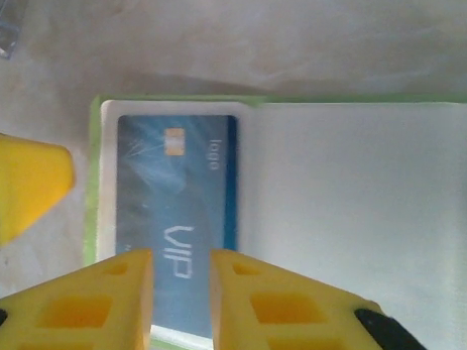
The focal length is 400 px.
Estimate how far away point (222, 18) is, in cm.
16.5
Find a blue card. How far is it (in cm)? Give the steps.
Position in the image: (176, 160)
Opposite edges: (174, 328), (178, 116)
Size in pixels = sqrt((178 - 174)**2 + (328 - 116)**2) = 212 px
Actual size ~ 8.7 cm
Distance = focal length * actual size / size in pixels = 400 * 8.7 / 212 = 16.4 cm
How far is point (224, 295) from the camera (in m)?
0.070
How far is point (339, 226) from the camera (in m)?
0.124
